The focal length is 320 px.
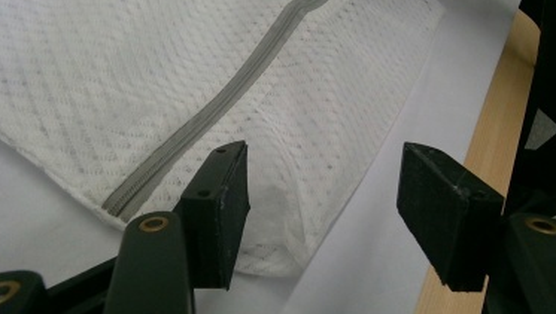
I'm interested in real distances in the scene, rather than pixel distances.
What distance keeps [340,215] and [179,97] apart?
0.326 feet

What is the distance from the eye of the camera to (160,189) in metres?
0.140

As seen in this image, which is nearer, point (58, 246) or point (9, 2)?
point (58, 246)

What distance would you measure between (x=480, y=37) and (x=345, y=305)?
262mm

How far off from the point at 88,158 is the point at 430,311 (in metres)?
0.177

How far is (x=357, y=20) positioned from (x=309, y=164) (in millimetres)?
126

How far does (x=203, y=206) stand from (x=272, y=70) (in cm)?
12.9

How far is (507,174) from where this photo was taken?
0.245 meters

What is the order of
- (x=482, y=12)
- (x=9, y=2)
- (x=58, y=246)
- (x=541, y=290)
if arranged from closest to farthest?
(x=541, y=290), (x=58, y=246), (x=9, y=2), (x=482, y=12)

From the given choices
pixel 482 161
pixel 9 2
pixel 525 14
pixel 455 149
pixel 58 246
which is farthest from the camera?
pixel 525 14

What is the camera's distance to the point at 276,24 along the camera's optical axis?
0.202 metres

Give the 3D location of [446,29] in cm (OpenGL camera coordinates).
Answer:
(14.0, 10.7, -26.4)

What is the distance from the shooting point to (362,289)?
0.150 meters

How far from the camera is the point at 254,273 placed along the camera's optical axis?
0.138m

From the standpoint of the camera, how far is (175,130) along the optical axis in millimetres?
154

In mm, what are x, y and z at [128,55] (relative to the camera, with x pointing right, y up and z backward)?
(-73, 50, -163)

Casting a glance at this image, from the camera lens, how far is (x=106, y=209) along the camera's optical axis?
132mm

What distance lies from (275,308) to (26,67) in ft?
0.491

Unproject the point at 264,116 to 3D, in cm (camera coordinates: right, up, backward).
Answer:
(-0.7, 2.1, -17.3)

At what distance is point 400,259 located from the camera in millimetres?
163

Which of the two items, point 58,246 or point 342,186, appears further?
point 342,186

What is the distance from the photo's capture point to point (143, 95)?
156mm
